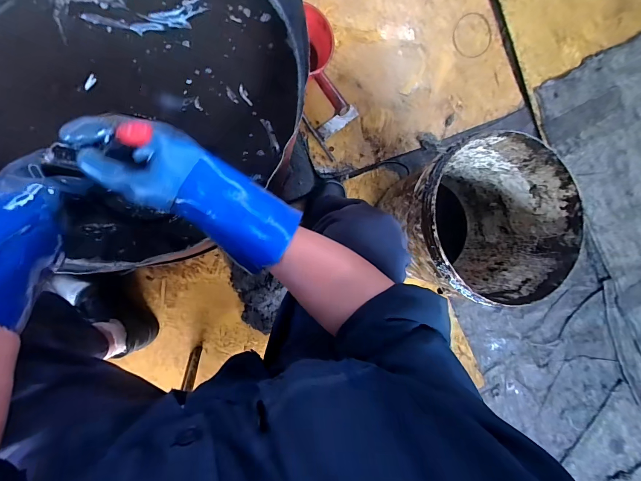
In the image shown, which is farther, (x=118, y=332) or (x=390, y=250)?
(x=118, y=332)

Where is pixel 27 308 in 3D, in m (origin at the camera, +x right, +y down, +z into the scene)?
(-0.282, 0.066, 0.315)

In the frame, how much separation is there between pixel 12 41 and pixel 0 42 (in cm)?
1.4

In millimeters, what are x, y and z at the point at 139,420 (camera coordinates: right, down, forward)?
(-191, 191, 345)

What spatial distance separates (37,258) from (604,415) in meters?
1.084

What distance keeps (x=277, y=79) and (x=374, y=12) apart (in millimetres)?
495

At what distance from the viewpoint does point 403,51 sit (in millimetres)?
831

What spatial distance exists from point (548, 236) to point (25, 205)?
0.768 m

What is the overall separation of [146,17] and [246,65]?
15.6 cm

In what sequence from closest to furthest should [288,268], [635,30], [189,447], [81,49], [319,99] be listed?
[189,447] → [288,268] → [81,49] → [319,99] → [635,30]

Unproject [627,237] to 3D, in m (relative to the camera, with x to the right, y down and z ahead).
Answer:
(0.732, -0.007, 0.779)

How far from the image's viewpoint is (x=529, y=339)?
0.791 meters

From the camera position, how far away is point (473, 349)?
79.9 centimetres

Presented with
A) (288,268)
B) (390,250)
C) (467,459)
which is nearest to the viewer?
(467,459)

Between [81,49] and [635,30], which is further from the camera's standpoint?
[635,30]

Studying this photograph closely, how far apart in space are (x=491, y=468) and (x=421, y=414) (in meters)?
0.047

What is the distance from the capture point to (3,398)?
0.926 feet

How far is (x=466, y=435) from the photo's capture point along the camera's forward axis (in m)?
0.208

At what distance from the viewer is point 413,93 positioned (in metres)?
0.845

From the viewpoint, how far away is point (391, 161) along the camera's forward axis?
0.842 metres

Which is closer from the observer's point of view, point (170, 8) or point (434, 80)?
point (170, 8)

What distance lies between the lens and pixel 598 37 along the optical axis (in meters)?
0.912

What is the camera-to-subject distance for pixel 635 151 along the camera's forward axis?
86.3 centimetres
